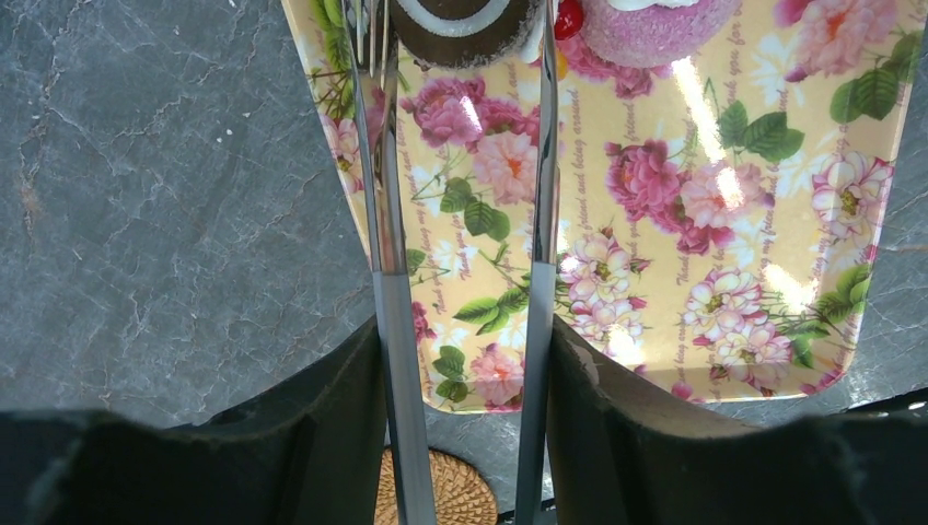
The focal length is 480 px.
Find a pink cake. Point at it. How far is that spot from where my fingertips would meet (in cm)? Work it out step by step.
Where the fingertips would meet: at (465, 323), depth ~ 14.9 cm
Pink cake: at (646, 37), depth ~ 14.9 cm
Ahead = object depth - fingertip depth = 14.9 - 14.9 = 0.0 cm
Right of the fingertips ~ 5.7 cm
Down from the fingertips ~ -9.0 cm
Straight-line distance = sqrt(ahead**2 + right**2 + down**2) = sqrt(0.0**2 + 5.7**2 + (-9.0)**2) = 10.7 cm
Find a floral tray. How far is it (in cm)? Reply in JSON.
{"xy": [729, 147], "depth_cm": 18.9}
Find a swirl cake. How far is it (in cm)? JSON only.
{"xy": [459, 33], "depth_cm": 15.1}
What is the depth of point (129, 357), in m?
0.306
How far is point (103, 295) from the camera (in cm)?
28.3
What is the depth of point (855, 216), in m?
0.189
